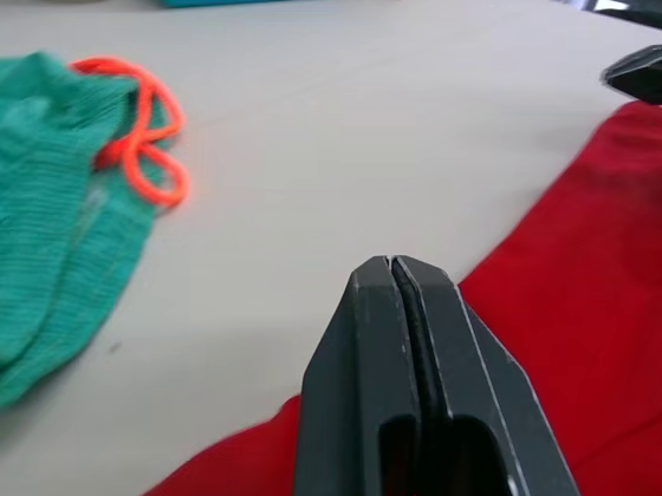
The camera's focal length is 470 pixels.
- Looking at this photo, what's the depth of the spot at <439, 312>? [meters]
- It's roughly 0.069 meters from the lens.
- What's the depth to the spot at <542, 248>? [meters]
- Somewhere near 0.221 meters.
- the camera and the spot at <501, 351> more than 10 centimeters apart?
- No
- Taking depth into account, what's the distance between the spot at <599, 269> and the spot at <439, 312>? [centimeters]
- Best guess: 17.8 centimeters.
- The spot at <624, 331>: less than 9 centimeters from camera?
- No
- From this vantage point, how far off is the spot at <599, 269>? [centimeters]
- I'd say 21.1 centimeters.
